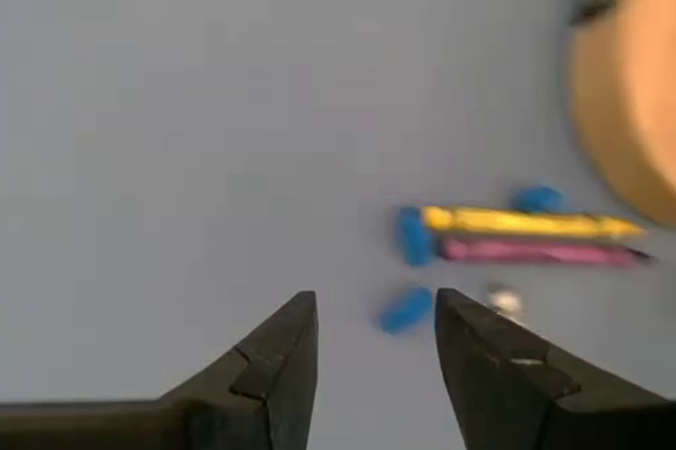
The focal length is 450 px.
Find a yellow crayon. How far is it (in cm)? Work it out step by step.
Location: (489, 221)
Edges: (422, 217), (643, 230)
Size in pixels = sqrt((643 - 422)^2 + (230 - 217)^2) = 221 px
Actual size ≈ 9.5 cm
Depth = focal length * actual size / size in pixels = 450 * 9.5 / 221 = 19.3 cm
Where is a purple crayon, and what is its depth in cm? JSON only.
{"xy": [459, 250], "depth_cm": 17.9}
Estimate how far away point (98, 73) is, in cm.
17.2
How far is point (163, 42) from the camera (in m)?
0.172
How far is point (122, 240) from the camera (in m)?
0.177
